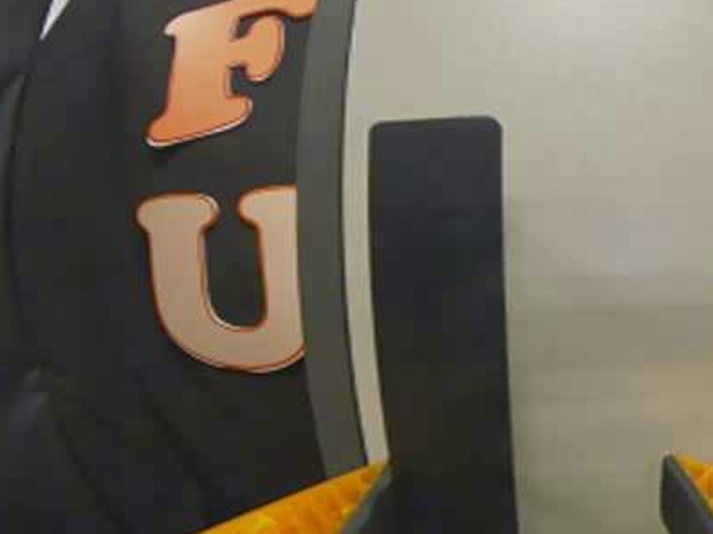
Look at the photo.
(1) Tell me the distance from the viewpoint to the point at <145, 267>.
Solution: 884 millimetres
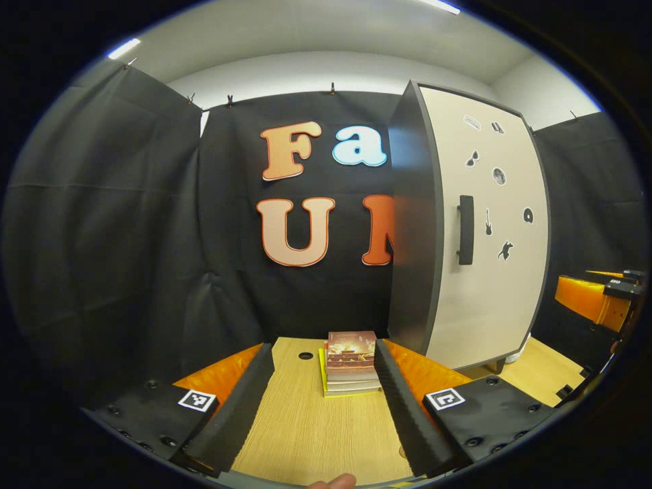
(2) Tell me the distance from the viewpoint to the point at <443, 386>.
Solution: 73 millimetres
